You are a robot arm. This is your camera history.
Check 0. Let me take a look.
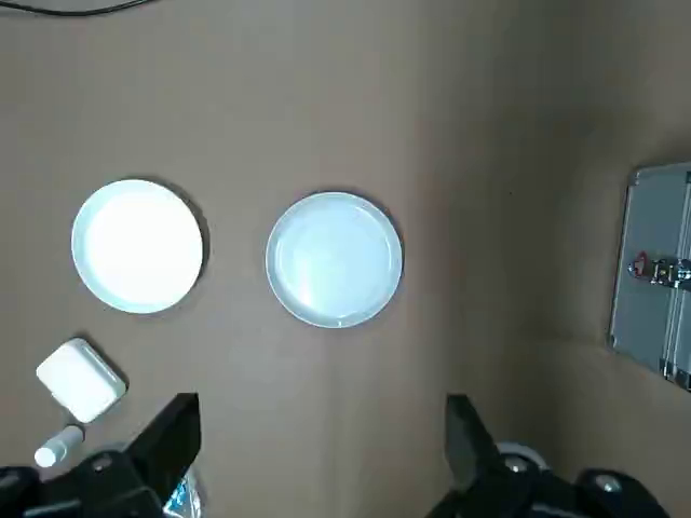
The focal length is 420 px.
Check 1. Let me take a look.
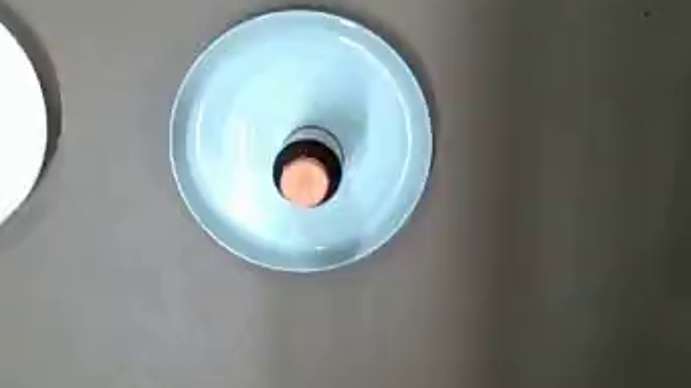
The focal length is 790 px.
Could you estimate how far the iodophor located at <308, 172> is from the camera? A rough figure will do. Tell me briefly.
About 47 centimeters from the camera.
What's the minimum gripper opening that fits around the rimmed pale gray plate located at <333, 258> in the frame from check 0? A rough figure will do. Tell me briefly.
Somewhere near 19 centimeters.
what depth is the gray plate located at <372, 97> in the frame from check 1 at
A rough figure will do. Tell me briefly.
That's 55 centimeters.
